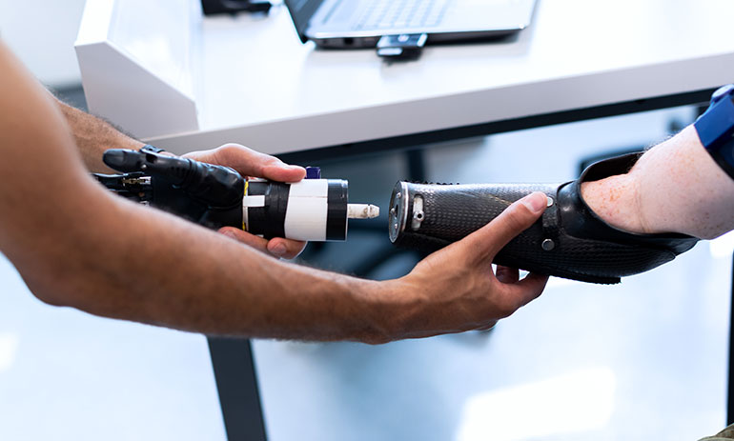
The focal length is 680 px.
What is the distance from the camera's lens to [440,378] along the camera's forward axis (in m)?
1.44

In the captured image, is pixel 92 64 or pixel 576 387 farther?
pixel 576 387

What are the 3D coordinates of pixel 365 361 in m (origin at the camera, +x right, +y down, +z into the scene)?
(0.00, 0.31, 1.49)

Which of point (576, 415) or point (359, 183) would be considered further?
point (576, 415)

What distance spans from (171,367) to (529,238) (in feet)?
3.68

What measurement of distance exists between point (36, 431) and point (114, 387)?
17 centimetres

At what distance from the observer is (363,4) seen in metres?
1.09

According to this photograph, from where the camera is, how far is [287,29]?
3.61 ft

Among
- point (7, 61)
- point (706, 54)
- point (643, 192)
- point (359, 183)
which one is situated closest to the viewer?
point (7, 61)

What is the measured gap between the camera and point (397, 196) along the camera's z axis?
71cm

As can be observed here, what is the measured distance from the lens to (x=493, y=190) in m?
0.73

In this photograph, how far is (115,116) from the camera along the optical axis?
87 cm

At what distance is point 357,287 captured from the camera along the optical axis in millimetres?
639

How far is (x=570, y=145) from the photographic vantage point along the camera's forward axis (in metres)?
1.38

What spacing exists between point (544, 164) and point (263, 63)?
594 mm

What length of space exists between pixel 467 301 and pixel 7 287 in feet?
5.34

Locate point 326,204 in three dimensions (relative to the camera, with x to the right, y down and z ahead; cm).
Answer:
(-4, -2, 67)

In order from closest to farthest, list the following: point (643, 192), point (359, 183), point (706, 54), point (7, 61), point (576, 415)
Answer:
point (7, 61)
point (643, 192)
point (706, 54)
point (359, 183)
point (576, 415)

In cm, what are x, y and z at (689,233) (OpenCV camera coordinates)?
(33, 1, 69)

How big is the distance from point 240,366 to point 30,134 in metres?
0.64

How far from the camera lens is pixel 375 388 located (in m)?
1.43

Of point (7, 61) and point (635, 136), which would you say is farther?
point (635, 136)

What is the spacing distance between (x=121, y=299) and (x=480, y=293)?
1.16 ft
